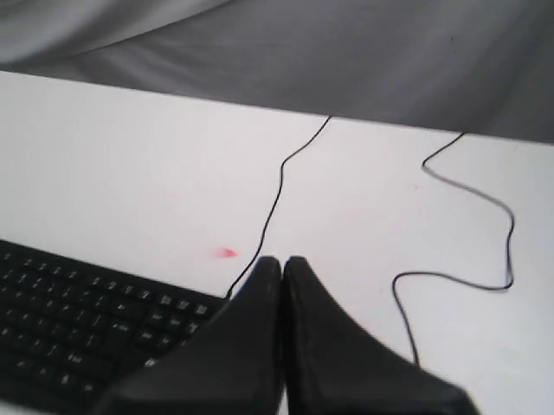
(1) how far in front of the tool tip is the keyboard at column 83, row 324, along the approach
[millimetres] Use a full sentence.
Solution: The forward offset of the keyboard from the gripper's fingertips along the gripper's pointing direction is 241 millimetres.
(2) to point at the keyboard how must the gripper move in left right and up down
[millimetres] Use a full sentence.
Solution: For a straight-on approach to the keyboard, shift the end effector 182 millimetres left and 190 millimetres down.
